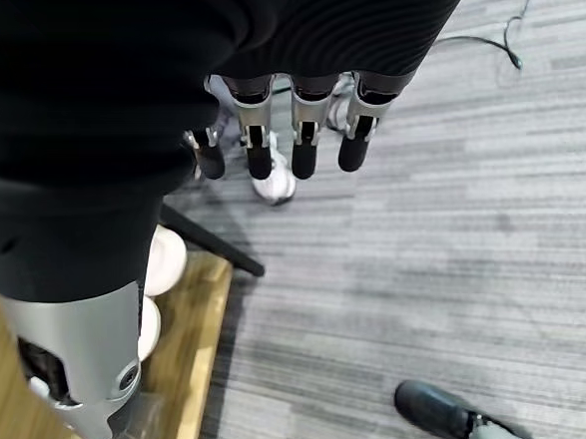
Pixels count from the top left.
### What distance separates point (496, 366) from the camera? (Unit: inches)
about 21.1 in

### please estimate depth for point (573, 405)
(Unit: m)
about 0.481 m

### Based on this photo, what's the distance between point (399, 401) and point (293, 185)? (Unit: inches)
about 21.2 in

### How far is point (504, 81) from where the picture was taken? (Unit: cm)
about 74.2 cm

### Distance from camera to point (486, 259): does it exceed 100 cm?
nope

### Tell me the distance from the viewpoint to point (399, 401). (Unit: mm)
about 551 mm

